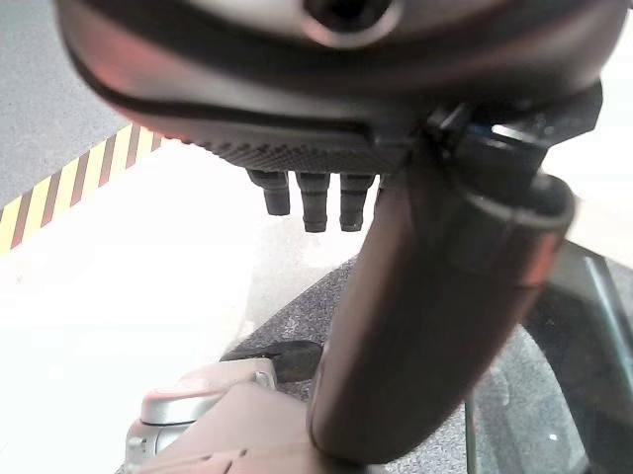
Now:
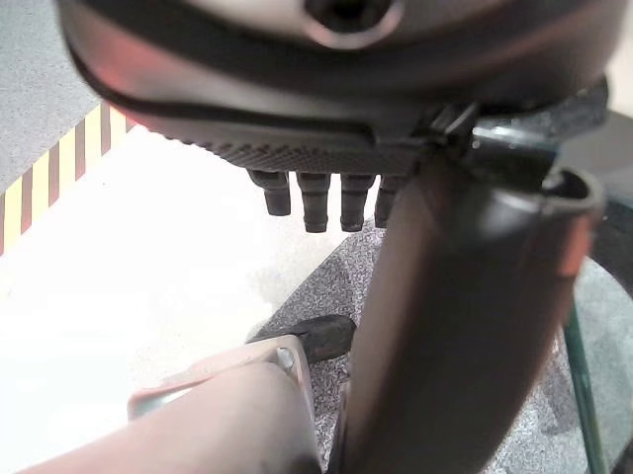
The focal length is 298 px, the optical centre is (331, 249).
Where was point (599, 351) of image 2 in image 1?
[544, 409]
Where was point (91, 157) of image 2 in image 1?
[116, 168]
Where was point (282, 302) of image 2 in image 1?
[262, 323]
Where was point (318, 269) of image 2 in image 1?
[300, 297]
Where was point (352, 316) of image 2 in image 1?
[323, 344]
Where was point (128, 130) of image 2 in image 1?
[152, 150]
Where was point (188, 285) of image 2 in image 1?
[180, 295]
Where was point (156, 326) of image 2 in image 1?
[145, 327]
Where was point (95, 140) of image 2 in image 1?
[122, 154]
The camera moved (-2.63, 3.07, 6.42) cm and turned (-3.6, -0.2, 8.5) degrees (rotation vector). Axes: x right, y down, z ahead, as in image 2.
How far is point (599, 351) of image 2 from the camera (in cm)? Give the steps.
Match in image 1: (544, 409)
Lens distortion: small
Without the rotation = (544, 409) rotated by (3.6, 0.2, -8.5) degrees = (559, 354)
Disparity in x = 559 − 599 = -40 px
Pixels from centre = 559 − 331 = 228 px
Depth = (focal length × move right − pixels from centre × move ahead) ÷ disparity = (298 × (-2.63) − 228 × 6.42) ÷ (-40) = (-783.74 − 1463.76) ÷ (-40) = -2247.5 ÷ (-40) = 56.2 cm
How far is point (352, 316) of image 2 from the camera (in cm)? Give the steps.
Match in image 1: (323, 344)
Lens distortion: small
Without the rotation = (323, 344) rotated by (3.6, 0.2, -8.5) degrees = (337, 324)
Disparity in x = 337 − 352 = -15 px
Pixels from centre = 337 − 331 = 6 px
Depth = (focal length × move right − pixels from centre × move ahead) ÷ disparity = (298 × (-2.63) − 6 × 6.42) ÷ (-15) = (-783.74 − 38.52) ÷ (-15) = -822.26 ÷ (-15) = 54.8 cm
